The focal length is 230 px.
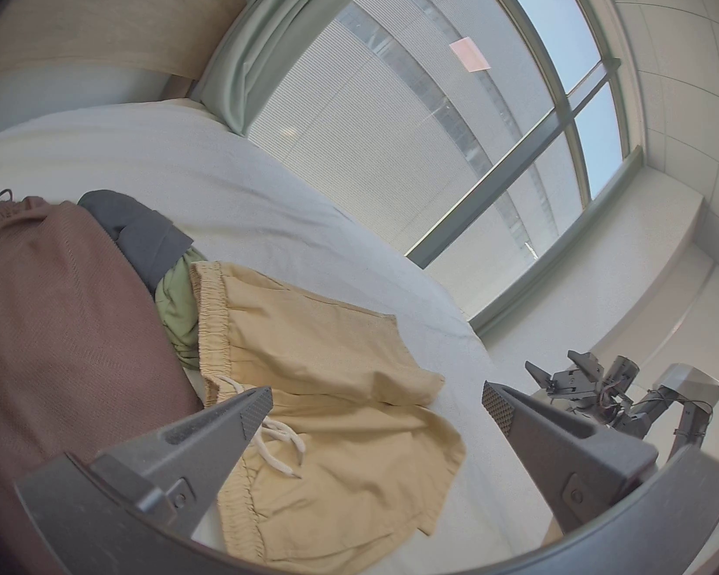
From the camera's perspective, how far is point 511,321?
1837 mm

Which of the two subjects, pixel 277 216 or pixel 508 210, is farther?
pixel 508 210

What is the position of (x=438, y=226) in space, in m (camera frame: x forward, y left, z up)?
(1.469, -0.542, 0.422)

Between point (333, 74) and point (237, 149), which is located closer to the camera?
point (237, 149)

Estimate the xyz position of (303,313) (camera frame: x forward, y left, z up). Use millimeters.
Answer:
(348, 87, -41)

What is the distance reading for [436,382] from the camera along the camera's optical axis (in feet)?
1.465

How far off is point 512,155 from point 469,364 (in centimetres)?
136.1

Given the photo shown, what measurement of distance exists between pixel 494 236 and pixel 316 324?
5.468 feet

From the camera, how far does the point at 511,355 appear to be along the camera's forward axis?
1743mm

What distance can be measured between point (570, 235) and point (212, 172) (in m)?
2.443

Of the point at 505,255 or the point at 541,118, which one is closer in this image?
the point at 541,118

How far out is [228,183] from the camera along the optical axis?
1.524 feet

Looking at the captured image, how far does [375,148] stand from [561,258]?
1882 mm

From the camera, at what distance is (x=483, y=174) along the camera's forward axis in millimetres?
1284

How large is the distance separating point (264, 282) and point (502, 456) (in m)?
0.721

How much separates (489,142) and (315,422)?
5.452ft

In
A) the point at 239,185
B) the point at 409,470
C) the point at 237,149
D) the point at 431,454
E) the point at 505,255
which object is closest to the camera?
the point at 409,470

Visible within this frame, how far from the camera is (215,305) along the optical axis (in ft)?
0.676

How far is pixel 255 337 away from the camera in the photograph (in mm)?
213

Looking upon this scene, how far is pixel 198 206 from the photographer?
339 millimetres

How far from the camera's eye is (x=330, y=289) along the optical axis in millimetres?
492

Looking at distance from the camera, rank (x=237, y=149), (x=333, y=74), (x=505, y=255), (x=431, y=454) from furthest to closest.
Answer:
(x=505, y=255) > (x=333, y=74) > (x=237, y=149) > (x=431, y=454)

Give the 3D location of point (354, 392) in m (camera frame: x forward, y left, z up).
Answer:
(0.274, 0.007, -0.134)
